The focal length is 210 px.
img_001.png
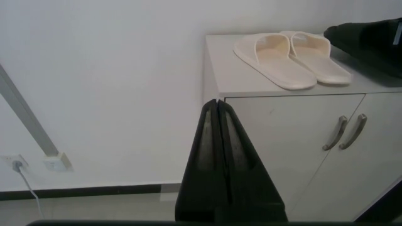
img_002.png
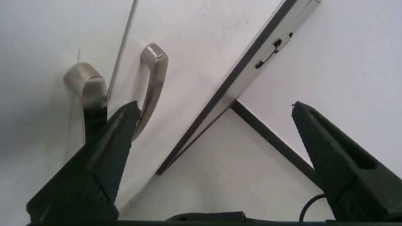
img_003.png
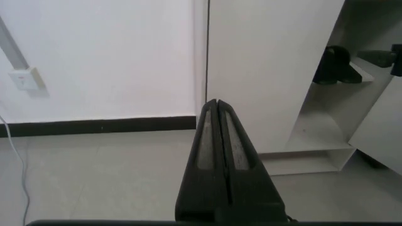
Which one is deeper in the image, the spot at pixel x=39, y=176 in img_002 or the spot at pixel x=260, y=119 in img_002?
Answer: the spot at pixel x=260, y=119 in img_002
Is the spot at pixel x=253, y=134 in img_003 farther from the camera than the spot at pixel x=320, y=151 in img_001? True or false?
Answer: true
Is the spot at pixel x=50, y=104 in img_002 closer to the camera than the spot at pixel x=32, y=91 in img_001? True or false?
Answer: true
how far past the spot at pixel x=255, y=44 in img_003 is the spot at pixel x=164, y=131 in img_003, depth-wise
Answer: around 49.2cm
